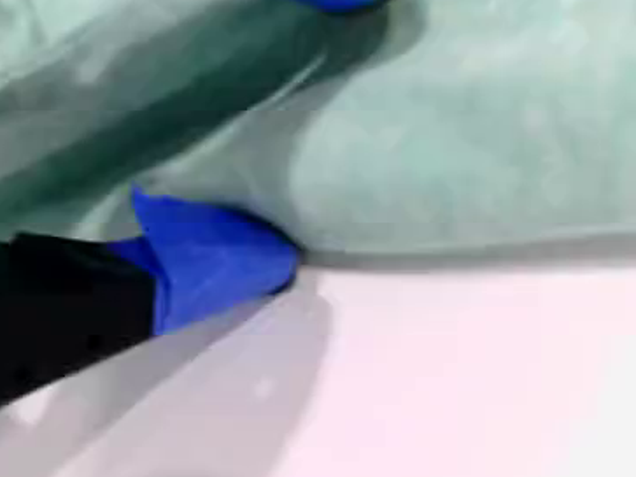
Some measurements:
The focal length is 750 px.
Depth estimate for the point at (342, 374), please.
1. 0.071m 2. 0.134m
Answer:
2
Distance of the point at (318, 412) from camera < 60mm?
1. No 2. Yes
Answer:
1
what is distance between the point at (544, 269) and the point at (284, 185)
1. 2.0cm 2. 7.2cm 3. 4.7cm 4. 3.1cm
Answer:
3
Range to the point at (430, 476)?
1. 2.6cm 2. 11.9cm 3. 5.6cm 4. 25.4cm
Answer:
2
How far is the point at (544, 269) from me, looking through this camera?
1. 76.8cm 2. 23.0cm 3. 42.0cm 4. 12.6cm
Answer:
4
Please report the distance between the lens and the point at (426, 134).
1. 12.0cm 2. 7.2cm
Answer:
1
